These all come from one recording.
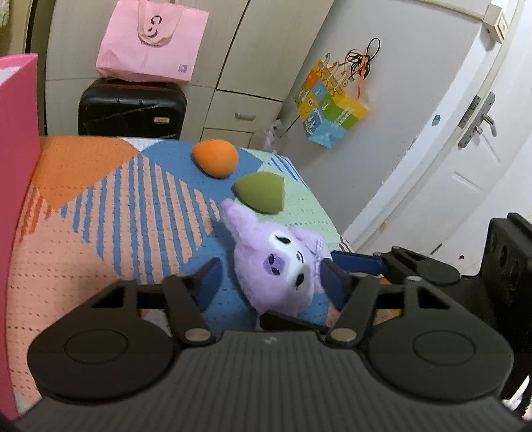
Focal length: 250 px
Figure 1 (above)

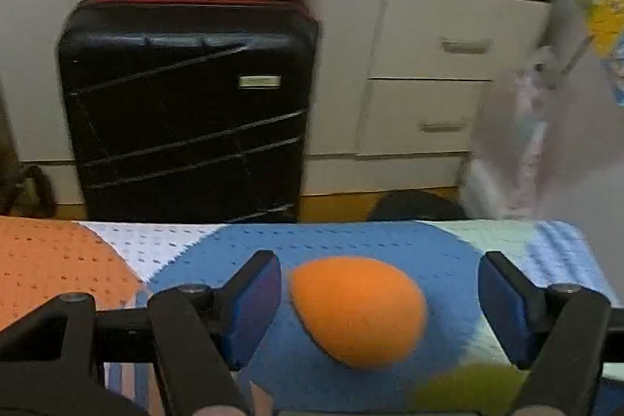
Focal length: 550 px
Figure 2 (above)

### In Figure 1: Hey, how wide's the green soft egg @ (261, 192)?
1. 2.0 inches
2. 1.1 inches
1. 2.0 inches

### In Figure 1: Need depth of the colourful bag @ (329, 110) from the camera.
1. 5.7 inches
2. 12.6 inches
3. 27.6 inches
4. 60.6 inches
3. 27.6 inches

